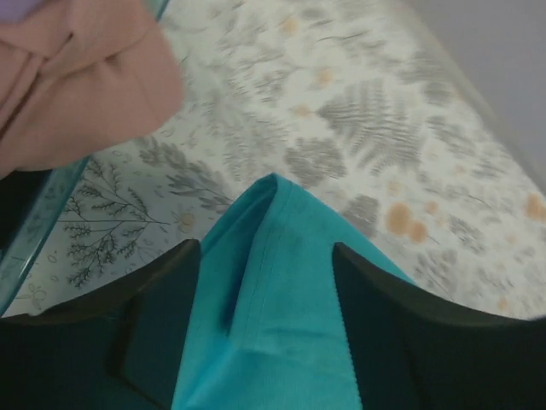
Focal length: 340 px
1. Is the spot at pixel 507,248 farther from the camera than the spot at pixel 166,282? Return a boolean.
true
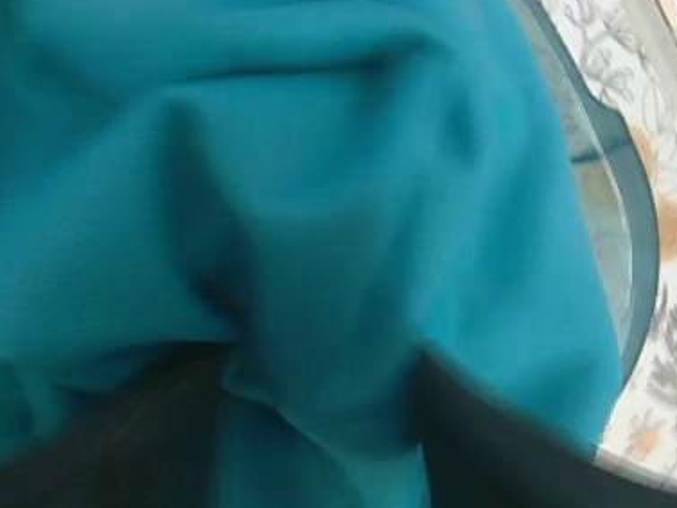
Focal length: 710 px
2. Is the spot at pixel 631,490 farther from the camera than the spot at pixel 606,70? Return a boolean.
false
